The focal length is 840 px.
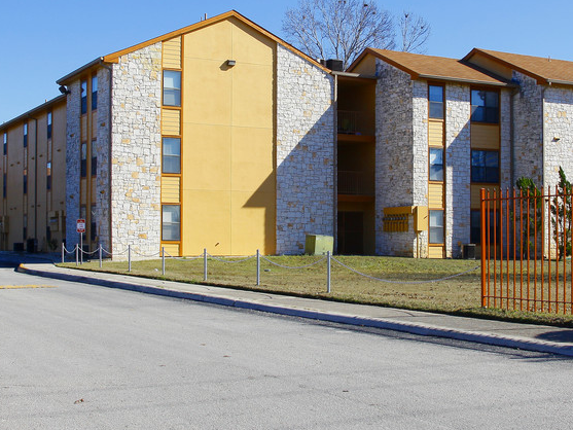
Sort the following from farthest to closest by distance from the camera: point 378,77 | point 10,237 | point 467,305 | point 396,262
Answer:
1. point 10,237
2. point 378,77
3. point 396,262
4. point 467,305

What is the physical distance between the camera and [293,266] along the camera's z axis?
105ft

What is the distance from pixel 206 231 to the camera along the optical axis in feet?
126

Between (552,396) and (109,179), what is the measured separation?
99.6 feet

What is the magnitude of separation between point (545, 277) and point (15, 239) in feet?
118

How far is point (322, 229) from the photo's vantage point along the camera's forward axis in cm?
4075

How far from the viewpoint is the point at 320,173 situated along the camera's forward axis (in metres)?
40.9

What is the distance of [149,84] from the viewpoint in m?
37.4

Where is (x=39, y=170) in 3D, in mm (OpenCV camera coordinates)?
(-13868, -2542, 47912)

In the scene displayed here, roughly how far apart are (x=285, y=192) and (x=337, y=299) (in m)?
23.0

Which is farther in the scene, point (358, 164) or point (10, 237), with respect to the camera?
point (10, 237)

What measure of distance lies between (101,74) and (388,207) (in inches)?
576

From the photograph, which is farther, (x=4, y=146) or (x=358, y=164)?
(x=4, y=146)

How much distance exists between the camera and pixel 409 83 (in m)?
38.4

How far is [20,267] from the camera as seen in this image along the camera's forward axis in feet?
110

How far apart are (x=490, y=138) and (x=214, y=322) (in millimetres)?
28643

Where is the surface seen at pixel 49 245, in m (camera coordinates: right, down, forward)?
(-12.42, 1.57, 44.98)

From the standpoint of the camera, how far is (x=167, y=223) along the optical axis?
123ft

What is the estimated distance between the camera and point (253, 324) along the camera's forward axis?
46.8 feet

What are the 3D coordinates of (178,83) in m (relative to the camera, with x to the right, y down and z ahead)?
(-4.88, -5.94, 38.06)

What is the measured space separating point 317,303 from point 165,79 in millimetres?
23179

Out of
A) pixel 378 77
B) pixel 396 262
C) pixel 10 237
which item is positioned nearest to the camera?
pixel 396 262

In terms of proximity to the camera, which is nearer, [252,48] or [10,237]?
[252,48]
